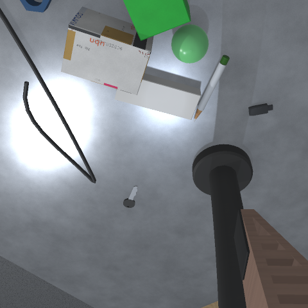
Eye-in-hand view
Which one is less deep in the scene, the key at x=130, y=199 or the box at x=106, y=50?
the box
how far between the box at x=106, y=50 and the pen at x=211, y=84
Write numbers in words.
six inches
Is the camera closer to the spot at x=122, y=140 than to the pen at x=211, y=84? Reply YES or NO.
NO
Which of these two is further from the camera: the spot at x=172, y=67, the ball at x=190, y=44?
the spot at x=172, y=67
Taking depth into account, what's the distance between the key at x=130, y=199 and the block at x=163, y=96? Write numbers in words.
eight inches
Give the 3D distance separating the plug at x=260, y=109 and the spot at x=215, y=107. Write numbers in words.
two inches
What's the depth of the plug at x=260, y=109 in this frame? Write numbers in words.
eighteen inches
